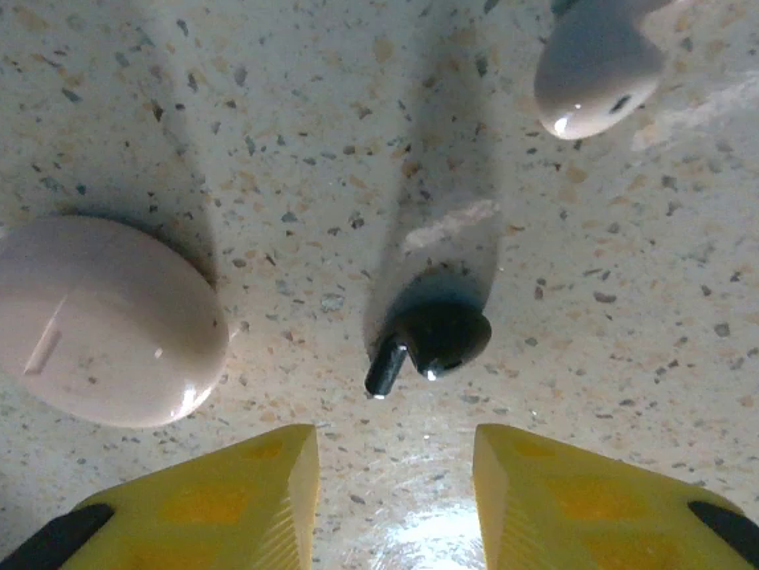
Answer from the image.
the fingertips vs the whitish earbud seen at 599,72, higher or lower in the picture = lower
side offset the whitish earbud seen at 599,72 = right 0.024 metres
